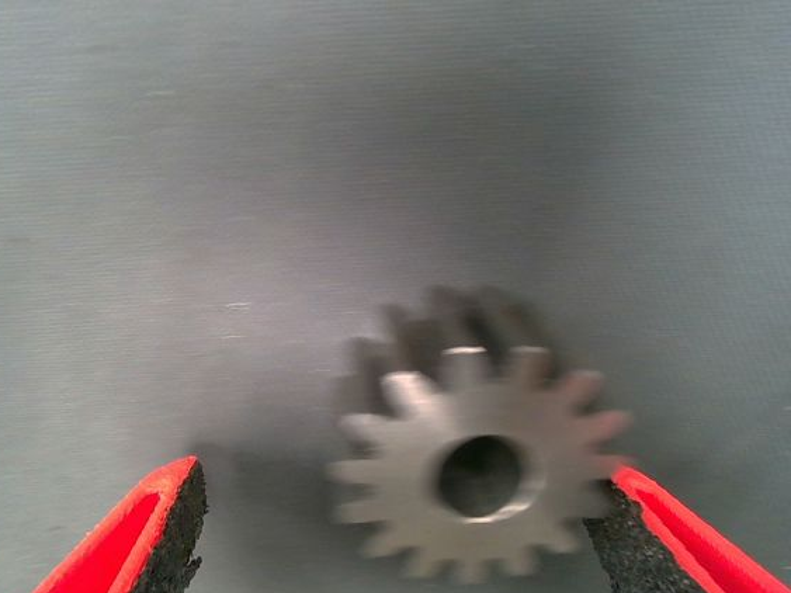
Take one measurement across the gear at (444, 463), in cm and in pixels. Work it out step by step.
Physical span ≈ 4.1 cm
Endpoints: (338, 461), (617, 467)
Apparent span = √((617 − 338)² + (467 − 461)²) = 279 px
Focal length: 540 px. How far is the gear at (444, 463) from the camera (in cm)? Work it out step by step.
Distance from the camera = focal length × physical span ÷ apparent span = 540 × 4.1 ÷ 279 = 7.9 cm
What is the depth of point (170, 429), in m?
0.101
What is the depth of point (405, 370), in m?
0.078
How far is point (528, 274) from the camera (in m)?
0.091
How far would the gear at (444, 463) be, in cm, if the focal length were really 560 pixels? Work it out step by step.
Distance from the camera = focal length × physical span ÷ apparent span = 560 × 4.1 ÷ 279 = 8.2 cm
